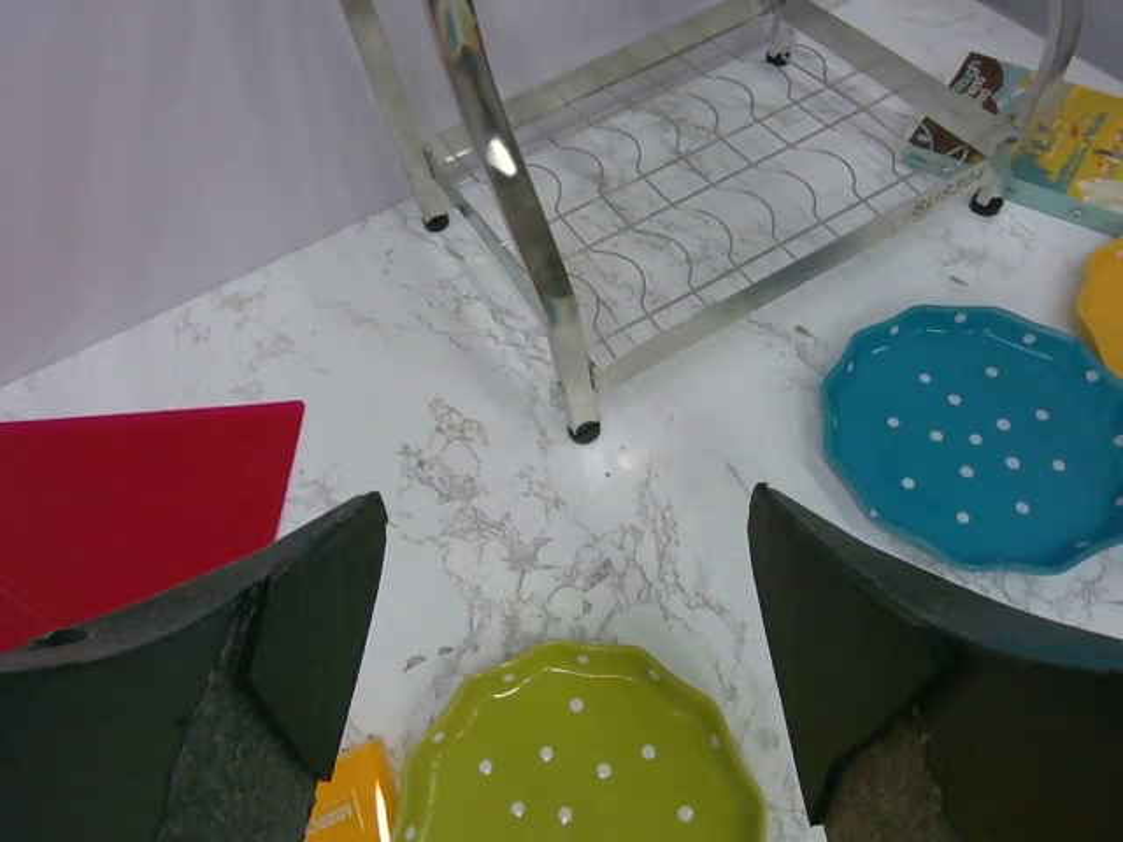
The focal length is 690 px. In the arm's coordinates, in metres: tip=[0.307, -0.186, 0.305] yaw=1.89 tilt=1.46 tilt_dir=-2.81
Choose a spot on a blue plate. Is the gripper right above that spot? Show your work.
Blue plate: pixel (976, 420)
Going straight down, the gripper lands at: (630, 728)
Error right in the image ≈ 0.237 m
Error up in the image ≈ 0.181 m
Image right, in the arm's axes = (cos(yaw), sin(yaw)) = (cos(1.89), sin(1.89)) = (-0.314, 0.949)
Image up, in the arm's axes = (-sin(yaw), cos(yaw)) = (-0.949, -0.314)
Move = error right · image right + error up · image up = 0.237 · (-0.314, 0.949) + 0.181 · (-0.949, -0.314) = (-0.246, 0.168) m
Goal = tip + move = (0.307, -0.186) + (-0.246, 0.168) = (0.061, -0.018) m
Distance to move = √((-0.246)² + 0.168²) = 0.298 m
Lined up (within 0.02 m)? 0.298 ≥ 0.02, so no
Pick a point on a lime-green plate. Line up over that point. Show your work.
Lime-green plate: pixel (574, 744)
Going straight down, the gripper lands at: (630, 728)
Error right in the image ≈ -0.032 m
Error up in the image ≈ -0.007 m
Image right, in the arm's axes = (cos(yaw), sin(yaw)) = (cos(1.89), sin(1.89)) = (-0.314, 0.949)
Image up, in the arm's axes = (-sin(yaw), cos(yaw)) = (-0.949, -0.314)
Move = error right · image right + error up · image up = -0.032 · (-0.314, 0.949) + (-0.007) · (-0.949, -0.314) = (0.017, -0.028) m
Goal = tip + move = (0.307, -0.186) + (0.017, -0.028) = (0.324, -0.214) m
Distance to move = √(0.017² + (-0.028)²) = 0.033 m
Lined up to begin with (within 0.02 m)? 0.033 ≥ 0.02, so no
